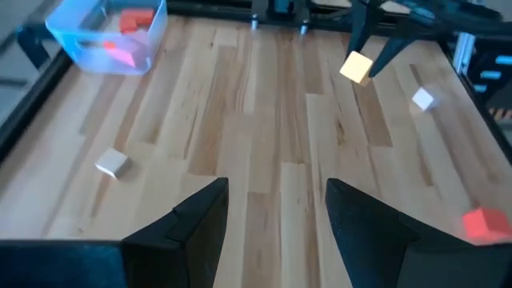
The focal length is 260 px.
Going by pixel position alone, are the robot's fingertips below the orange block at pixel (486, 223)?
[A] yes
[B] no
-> B
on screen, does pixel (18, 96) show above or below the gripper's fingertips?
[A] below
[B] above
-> B
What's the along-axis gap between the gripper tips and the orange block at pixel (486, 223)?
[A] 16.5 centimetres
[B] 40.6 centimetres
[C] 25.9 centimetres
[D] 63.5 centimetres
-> A
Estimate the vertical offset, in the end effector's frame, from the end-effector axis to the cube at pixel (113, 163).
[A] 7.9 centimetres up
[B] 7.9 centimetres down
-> B
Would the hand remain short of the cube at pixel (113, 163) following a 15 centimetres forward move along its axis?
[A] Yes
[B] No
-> A
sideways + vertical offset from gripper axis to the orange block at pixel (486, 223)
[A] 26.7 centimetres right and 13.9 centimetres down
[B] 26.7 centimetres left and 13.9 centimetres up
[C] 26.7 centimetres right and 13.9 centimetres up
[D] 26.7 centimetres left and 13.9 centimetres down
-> A
